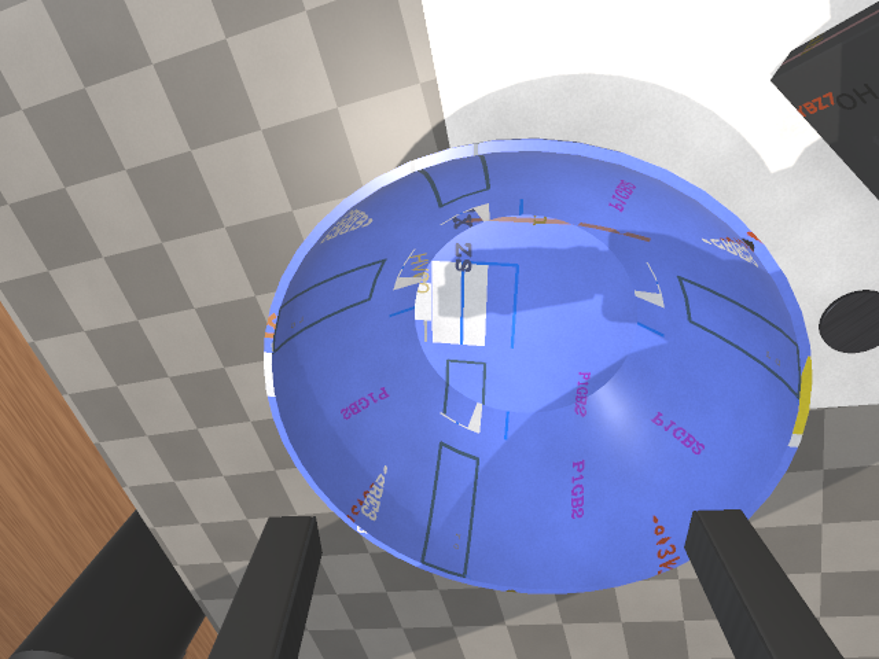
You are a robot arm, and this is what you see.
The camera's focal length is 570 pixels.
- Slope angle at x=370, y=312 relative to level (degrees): 53 degrees
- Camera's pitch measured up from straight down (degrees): 29 degrees
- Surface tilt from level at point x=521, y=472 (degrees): 55 degrees
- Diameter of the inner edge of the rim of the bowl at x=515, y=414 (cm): 13 cm
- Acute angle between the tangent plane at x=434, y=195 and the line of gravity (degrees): 32 degrees
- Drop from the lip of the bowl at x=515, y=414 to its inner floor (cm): 5 cm
